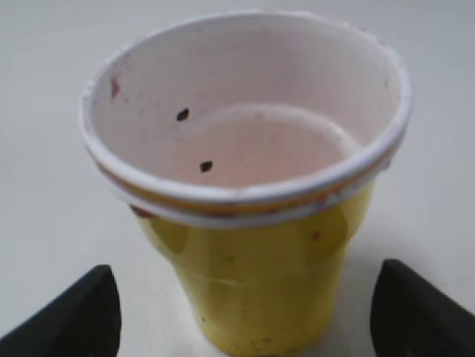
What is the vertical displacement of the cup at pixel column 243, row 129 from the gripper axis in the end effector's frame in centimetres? up by 3.7
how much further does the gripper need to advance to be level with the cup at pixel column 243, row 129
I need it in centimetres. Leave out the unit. 3.6
